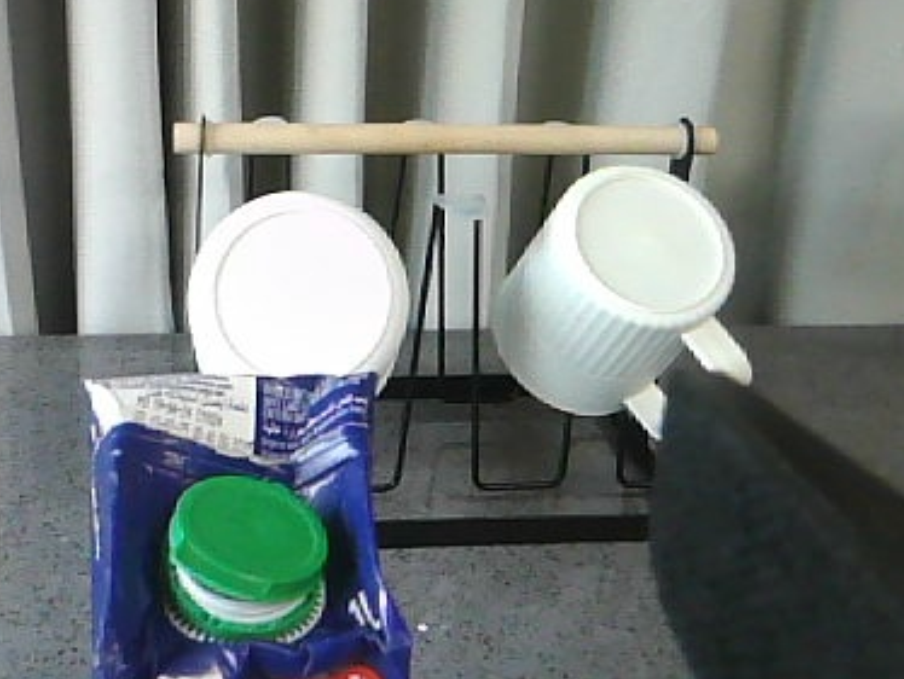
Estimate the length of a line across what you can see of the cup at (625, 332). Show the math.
True size ≈ 11.3 cm
Edges: (571, 411), (712, 206)
Size in the image = sqrt((712 - 571)^2 + (411 - 206)^2) = 249 px
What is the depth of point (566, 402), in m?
0.54
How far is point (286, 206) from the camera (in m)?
0.47
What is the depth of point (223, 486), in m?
0.23
